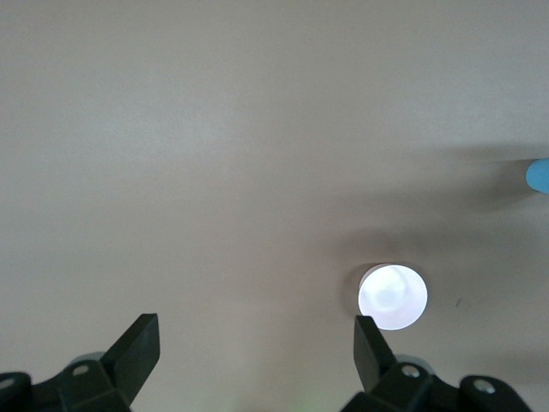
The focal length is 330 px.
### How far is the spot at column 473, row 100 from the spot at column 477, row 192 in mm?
157 mm

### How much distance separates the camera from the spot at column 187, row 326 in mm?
634 mm

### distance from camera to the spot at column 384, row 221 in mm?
594 mm

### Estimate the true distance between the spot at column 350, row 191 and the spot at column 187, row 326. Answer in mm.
397 mm

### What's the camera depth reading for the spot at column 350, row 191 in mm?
587 mm

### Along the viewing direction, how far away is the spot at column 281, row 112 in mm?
566 mm

